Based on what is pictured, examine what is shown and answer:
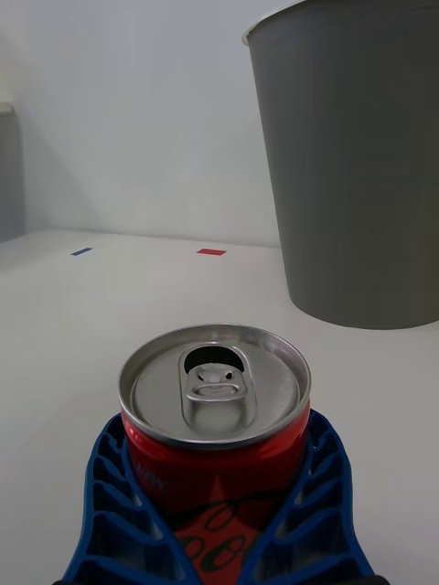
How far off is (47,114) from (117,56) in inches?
8.98

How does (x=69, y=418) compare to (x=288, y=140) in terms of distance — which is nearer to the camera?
(x=69, y=418)

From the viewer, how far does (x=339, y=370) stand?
25.2cm

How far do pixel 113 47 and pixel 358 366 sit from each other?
0.572 metres

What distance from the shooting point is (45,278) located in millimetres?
517

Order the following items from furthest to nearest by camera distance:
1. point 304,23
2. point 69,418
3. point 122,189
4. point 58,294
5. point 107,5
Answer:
point 122,189, point 107,5, point 58,294, point 69,418, point 304,23

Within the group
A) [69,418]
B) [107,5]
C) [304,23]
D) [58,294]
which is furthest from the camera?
[107,5]

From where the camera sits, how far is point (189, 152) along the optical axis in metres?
0.537

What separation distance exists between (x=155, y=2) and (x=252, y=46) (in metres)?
0.316

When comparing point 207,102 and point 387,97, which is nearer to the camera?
point 387,97

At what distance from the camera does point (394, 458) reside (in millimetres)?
182

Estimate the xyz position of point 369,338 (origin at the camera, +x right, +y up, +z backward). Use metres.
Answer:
(0.122, -0.034, -0.283)

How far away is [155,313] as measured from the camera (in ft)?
1.215

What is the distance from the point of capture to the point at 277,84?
0.246 meters

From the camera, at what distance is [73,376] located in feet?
0.934

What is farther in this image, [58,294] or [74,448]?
[58,294]

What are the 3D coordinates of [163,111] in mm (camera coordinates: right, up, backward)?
(-79, 274, -534)

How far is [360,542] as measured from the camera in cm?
14.8

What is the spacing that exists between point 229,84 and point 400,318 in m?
0.363

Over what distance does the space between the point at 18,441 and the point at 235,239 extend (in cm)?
40.8

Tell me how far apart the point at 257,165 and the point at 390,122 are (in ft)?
0.927

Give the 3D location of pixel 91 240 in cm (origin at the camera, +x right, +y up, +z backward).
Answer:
(-23.6, 10.3, -67.9)

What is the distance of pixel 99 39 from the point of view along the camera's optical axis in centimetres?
54.6
